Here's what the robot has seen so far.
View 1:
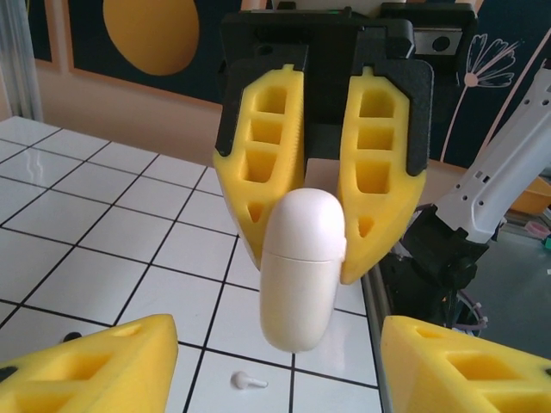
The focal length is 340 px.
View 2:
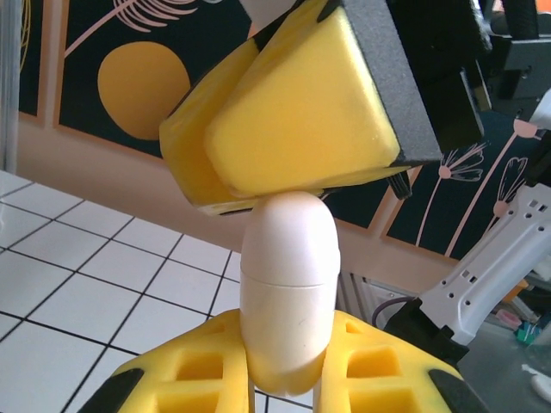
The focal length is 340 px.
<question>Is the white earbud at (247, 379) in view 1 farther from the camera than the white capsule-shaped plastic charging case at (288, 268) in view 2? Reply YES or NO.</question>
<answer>YES</answer>
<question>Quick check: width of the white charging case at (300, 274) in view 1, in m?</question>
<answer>0.021</answer>
